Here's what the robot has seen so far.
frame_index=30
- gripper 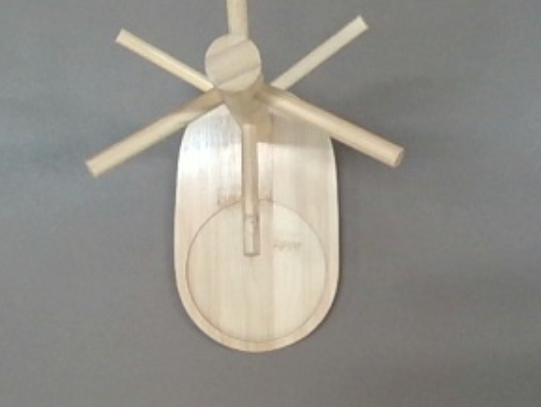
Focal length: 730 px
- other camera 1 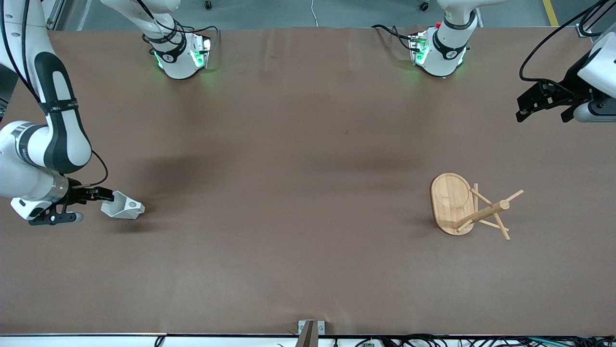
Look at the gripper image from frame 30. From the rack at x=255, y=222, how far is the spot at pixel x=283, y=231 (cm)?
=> 16.8 centimeters.
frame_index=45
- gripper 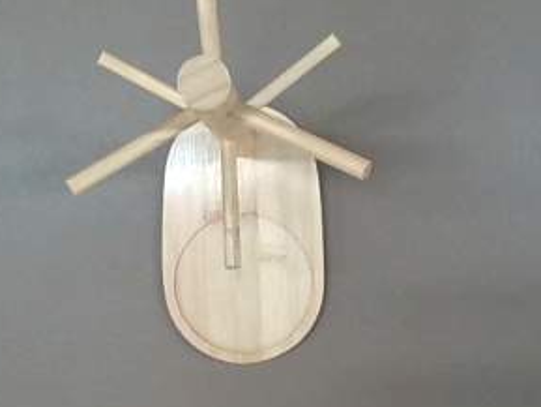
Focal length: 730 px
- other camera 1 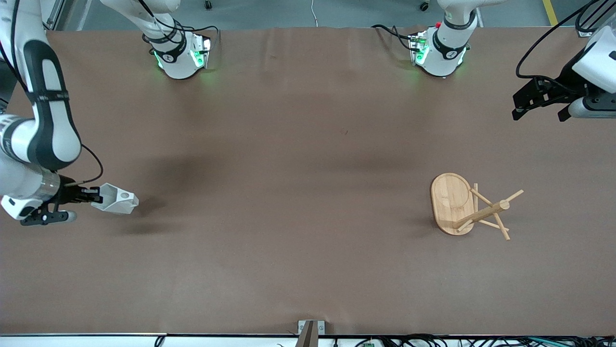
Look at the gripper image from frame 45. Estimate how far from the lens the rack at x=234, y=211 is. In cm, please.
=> 45.8 centimeters.
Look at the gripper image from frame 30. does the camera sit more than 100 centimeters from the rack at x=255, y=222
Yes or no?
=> No.
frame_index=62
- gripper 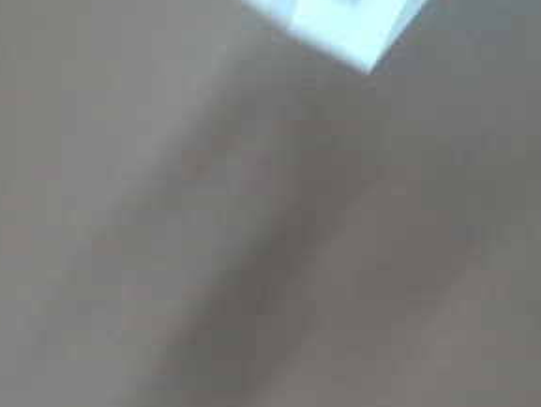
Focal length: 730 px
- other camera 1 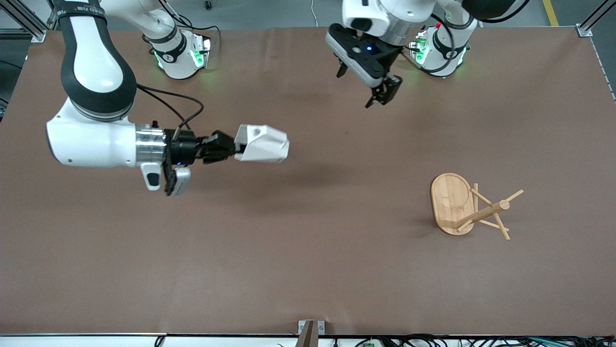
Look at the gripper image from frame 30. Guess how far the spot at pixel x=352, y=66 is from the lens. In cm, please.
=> 61.7 centimeters.
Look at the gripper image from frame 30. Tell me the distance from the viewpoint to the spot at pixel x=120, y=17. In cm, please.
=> 61.9 centimeters.
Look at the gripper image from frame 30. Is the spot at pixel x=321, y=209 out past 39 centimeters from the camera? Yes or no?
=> Yes.
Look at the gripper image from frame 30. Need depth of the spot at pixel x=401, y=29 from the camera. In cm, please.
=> 61.6 centimeters.
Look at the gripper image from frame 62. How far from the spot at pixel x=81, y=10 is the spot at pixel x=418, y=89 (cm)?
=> 30.3 centimeters.
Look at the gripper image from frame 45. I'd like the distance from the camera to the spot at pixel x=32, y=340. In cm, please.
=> 63.0 centimeters.
